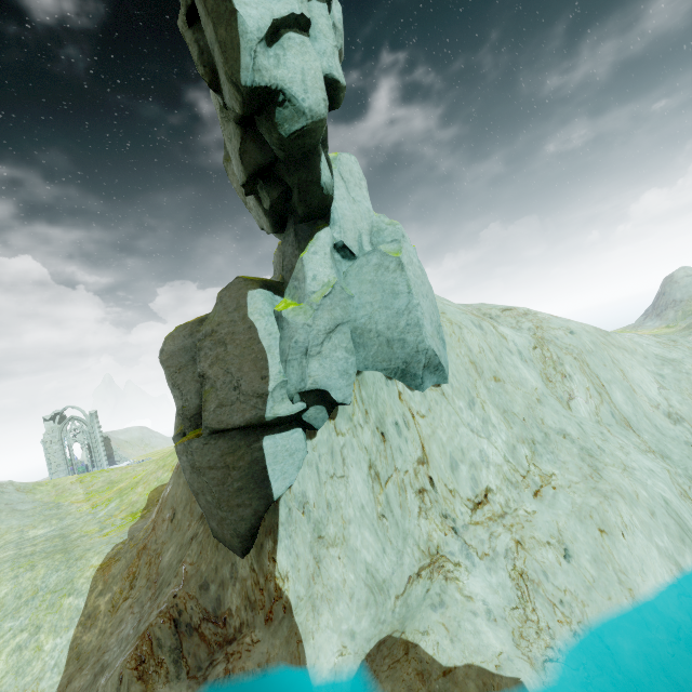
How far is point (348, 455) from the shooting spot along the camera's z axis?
14.4 metres

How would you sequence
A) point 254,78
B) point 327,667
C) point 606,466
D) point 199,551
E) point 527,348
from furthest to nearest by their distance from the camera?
point 527,348, point 199,551, point 606,466, point 327,667, point 254,78

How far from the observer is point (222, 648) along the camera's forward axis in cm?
1276

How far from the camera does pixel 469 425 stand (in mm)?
14164

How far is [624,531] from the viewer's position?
1141cm

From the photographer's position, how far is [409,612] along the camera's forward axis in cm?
1126

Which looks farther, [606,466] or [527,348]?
[527,348]

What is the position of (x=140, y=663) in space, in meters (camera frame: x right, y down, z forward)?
(-7.14, 11.00, 11.99)

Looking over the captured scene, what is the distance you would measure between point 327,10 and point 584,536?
20765mm

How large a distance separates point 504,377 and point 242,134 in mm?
14520

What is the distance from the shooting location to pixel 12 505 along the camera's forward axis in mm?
29125

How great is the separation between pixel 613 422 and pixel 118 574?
23902 millimetres

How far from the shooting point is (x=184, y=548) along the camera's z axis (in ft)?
50.9

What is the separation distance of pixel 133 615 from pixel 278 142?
20031 mm

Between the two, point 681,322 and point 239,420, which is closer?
point 239,420

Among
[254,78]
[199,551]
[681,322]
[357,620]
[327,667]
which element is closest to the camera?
[254,78]

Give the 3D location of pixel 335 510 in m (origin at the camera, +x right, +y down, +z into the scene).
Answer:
(-0.41, 6.62, 13.89)

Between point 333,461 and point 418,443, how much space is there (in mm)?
3696

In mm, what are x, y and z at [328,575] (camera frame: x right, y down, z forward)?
(-666, 8576, 12914)

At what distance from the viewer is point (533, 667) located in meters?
9.30

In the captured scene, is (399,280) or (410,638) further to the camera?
(399,280)

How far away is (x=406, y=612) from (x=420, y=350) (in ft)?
29.5

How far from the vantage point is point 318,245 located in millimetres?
14375
